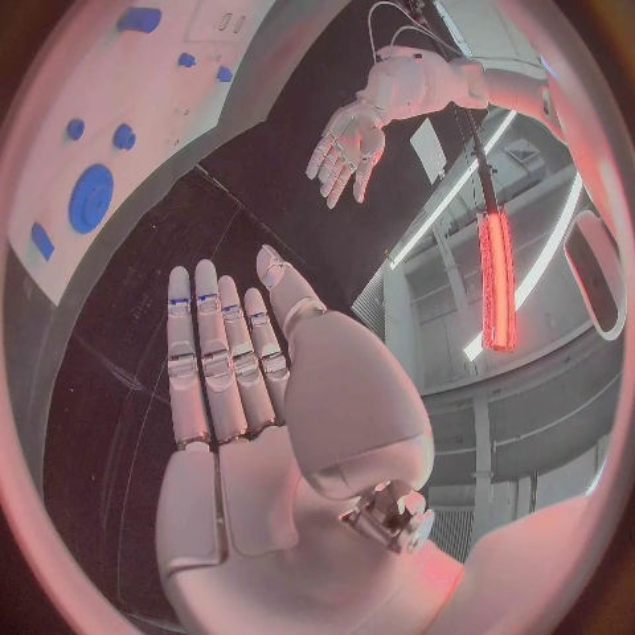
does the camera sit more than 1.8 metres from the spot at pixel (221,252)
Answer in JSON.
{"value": false}

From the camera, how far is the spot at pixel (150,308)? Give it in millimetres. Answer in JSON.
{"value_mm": 558}

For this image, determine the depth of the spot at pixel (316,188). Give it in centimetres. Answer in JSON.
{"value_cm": 90}

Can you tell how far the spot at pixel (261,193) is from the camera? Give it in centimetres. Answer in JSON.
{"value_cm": 87}

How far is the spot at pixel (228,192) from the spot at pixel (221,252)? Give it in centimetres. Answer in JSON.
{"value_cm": 31}

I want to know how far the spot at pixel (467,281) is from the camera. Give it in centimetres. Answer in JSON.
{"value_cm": 206}

